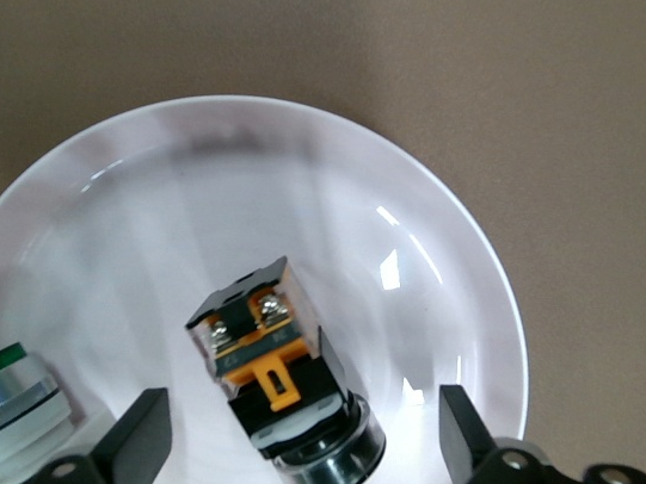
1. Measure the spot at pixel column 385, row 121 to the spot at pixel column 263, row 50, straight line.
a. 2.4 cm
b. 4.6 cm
b
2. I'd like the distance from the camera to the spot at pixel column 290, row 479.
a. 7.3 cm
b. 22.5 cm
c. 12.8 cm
c
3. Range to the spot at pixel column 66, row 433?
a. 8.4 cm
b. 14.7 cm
b
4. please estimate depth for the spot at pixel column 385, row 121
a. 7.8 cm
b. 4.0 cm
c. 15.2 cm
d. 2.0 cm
c
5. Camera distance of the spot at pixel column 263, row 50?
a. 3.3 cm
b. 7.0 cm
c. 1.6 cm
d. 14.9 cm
d
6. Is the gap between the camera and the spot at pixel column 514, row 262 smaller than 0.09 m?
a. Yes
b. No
b
